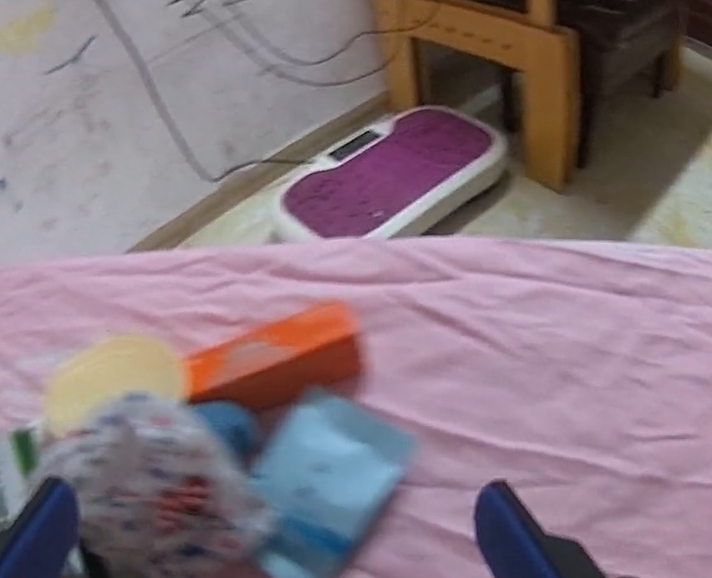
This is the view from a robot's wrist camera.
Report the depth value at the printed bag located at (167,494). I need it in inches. 5.6 in.
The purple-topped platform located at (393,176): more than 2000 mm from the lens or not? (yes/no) No.
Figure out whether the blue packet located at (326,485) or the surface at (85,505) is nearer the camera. The surface at (85,505).
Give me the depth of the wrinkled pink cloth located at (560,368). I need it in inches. 8.0 in.
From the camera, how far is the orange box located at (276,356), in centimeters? 20.1 cm.
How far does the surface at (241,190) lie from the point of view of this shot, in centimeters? 150.3 cm.
